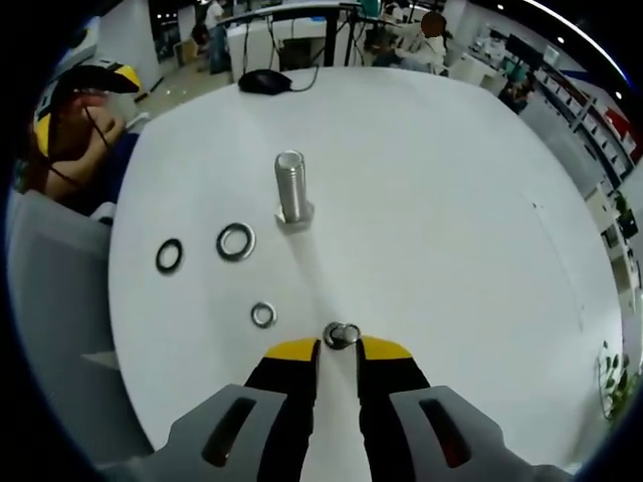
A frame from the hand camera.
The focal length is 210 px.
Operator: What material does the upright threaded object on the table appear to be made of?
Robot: Silver-coloured metal
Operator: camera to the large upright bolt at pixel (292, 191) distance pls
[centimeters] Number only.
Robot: 13.8
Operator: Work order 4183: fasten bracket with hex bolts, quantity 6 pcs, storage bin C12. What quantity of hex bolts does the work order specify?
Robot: The work order specifies 6 pcs of hex bolts.
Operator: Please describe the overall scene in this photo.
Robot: A gripper with black and yellow fingertips reaches over a white table holding several small metal parts, including rings and an upright bolt. A computer mouse lies near the far edge of the table. Behind it is a busy indoor workspace with people, desks and shelves.
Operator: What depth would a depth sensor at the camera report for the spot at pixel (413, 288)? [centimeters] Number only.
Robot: 15.9
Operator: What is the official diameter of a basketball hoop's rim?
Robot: The official inside diameter of a basketball rim is 18 inches, or about 46 centimetres.
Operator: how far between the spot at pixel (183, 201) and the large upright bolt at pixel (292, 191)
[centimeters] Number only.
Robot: 13.8
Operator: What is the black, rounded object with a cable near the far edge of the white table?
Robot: A computer mouse
